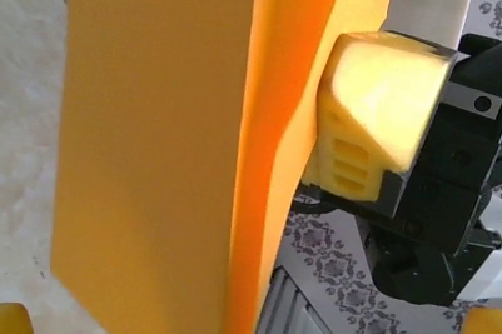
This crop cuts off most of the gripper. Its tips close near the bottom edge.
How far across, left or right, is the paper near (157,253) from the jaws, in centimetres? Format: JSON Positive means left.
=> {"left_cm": 2}
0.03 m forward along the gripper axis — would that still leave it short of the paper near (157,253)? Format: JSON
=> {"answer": false}
